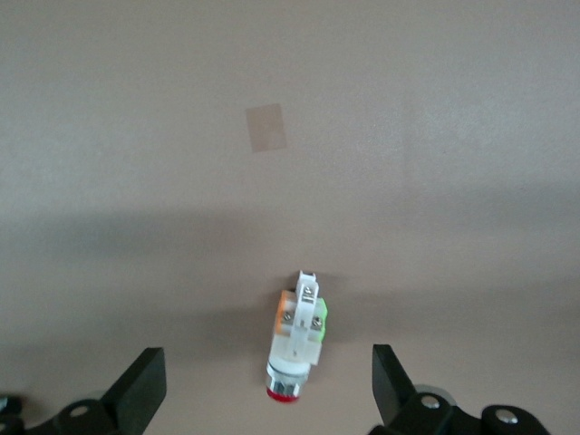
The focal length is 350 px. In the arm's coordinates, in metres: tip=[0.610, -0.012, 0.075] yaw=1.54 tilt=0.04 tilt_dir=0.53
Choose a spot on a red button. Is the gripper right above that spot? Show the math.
Red button: pixel (298, 337)
Spot straight below the gripper: (275, 295)
Offset right in the picture: about 0.015 m
Offset up in the picture: about -0.017 m
Picture right, in the arm's axes = (cos(yaw), sin(yaw)) = (cos(1.54), sin(1.54)) = (0.031, 1.000)
Picture up, in the arm's axes = (-sin(yaw), cos(yaw)) = (-1.000, 0.031)
Move = offset right * picture right + offset up * picture up = 0.015 * (0.031, 1.000) + (-0.017) * (-1.000, 0.031) = (0.017, 0.014) m
Goal = tip + move = (0.610, -0.012) + (0.017, 0.014) = (0.627, 0.002) m
Length of the move = sqrt(0.017^2 + 0.014^2) = 0.022 m
Lined up (within 0.02 m)? 0.022 >= 0.02, so no
